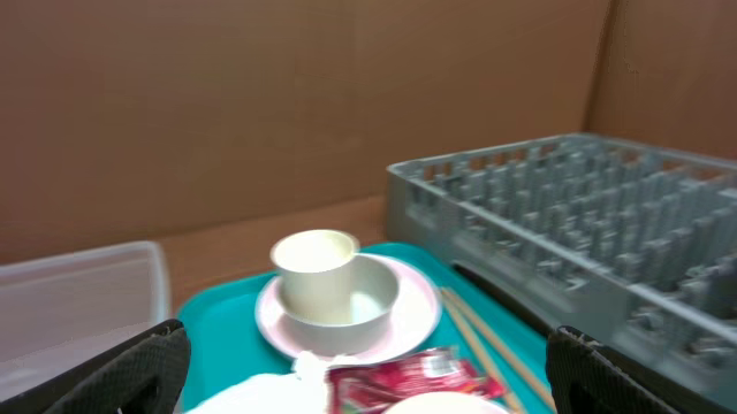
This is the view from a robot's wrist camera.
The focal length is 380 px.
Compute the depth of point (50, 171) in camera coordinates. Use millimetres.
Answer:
473 millimetres from the camera.
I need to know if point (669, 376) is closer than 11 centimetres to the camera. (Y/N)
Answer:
N
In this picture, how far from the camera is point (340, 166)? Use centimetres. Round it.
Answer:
Around 67 centimetres.
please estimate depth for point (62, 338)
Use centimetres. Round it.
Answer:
About 33 centimetres.
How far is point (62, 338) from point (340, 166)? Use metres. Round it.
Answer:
0.45 metres or so.
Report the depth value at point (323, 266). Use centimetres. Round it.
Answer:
Roughly 34 centimetres from the viewpoint.
